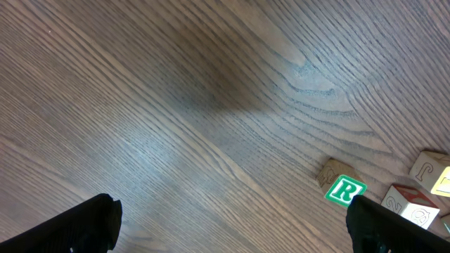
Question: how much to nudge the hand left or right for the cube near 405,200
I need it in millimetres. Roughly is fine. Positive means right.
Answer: +177

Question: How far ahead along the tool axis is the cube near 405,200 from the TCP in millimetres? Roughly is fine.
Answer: 97

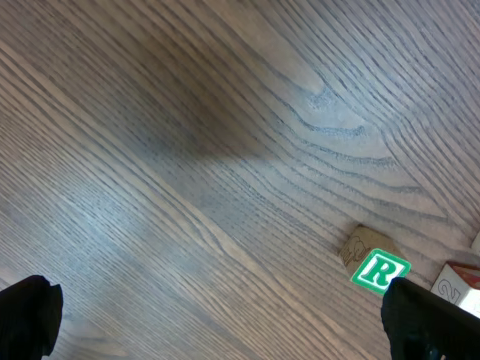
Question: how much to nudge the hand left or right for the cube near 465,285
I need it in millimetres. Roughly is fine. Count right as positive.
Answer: +177

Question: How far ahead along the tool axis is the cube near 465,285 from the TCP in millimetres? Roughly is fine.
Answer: 98

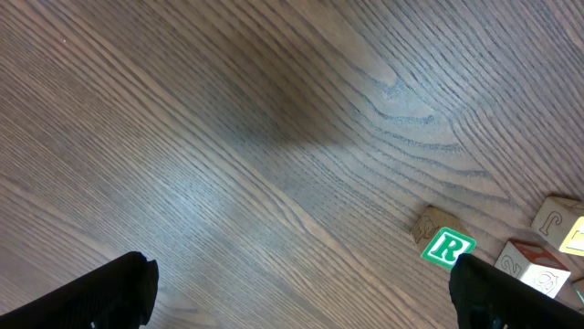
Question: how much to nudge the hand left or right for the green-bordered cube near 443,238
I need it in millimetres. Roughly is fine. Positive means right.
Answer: +109

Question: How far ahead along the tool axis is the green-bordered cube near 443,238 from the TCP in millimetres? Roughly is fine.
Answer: 98

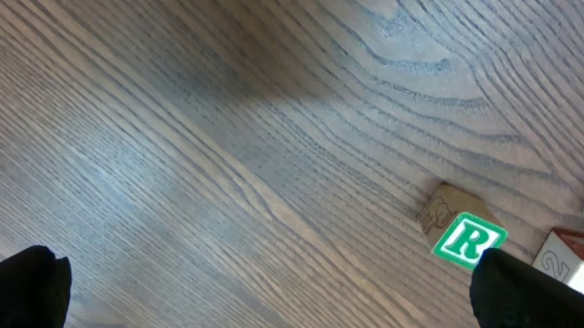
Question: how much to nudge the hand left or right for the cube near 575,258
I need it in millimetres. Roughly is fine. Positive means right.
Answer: +177

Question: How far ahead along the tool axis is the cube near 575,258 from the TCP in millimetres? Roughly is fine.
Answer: 98

